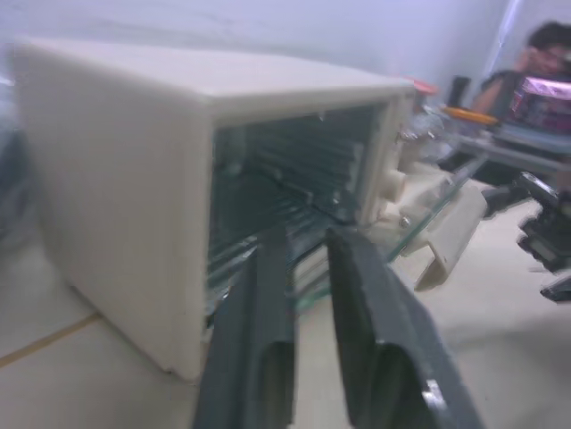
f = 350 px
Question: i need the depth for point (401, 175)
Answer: 39 cm

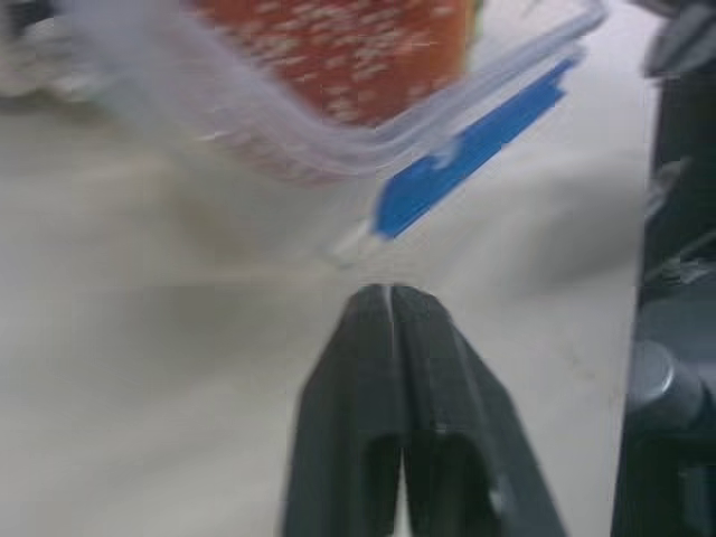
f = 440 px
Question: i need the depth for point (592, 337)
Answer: 21 cm

